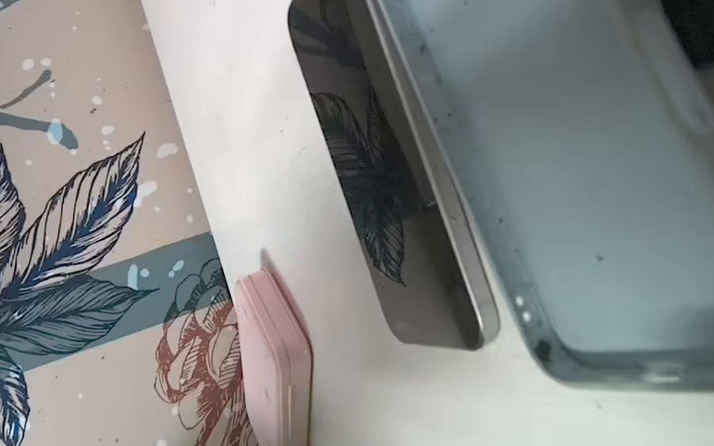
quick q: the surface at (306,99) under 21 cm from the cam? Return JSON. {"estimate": false}
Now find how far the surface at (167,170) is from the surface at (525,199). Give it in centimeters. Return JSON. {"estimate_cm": 61.0}
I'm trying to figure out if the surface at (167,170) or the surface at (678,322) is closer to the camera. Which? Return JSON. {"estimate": "surface at (678,322)"}
